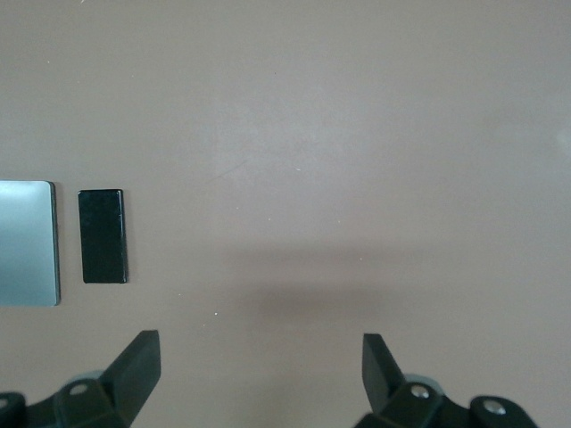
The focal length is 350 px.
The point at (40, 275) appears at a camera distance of 575 millimeters.
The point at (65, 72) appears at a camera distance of 555 millimeters.
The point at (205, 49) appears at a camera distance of 546 millimeters.
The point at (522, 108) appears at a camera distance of 540 millimeters.
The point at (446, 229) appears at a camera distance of 558 millimeters.
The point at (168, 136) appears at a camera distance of 559 millimeters.
